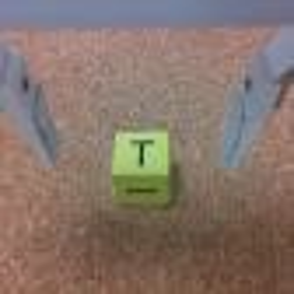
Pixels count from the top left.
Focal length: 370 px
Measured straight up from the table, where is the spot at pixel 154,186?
~0.020m
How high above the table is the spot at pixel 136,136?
~0.033m
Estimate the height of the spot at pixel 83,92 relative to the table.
~0.000m
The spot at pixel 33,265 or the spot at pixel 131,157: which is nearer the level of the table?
the spot at pixel 33,265
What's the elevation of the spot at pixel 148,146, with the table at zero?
~0.032m
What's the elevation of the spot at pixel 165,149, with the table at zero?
~0.032m
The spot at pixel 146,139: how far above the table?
~0.033m
